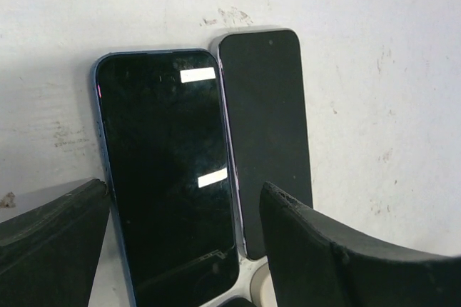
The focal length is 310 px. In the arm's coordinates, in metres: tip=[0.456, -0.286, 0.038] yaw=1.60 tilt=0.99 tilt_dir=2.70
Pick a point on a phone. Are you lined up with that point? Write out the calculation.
Phone: pixel (163, 133)
Spot straight below the gripper: (164, 182)
Error right in the image ~ -0.002 m
Error up in the image ~ 0.025 m
Image right, in the arm's axes = (cos(yaw), sin(yaw)) = (cos(1.60), sin(1.60)) = (-0.029, 1.000)
Image up, in the arm's axes = (-sin(yaw), cos(yaw)) = (-1.000, -0.029)
Move = error right * image right + error up * image up = -0.002 * (-0.029, 1.000) + 0.025 * (-1.000, -0.029) = (-0.025, -0.003) m
Goal = tip + move = (0.456, -0.286) + (-0.025, -0.003) = (0.431, -0.289) m
Length of the move = sqrt((-0.025)**2 + (-0.003)**2) = 0.025 m
Lined up (within 0.02 m)? 0.025 >= 0.02, so no
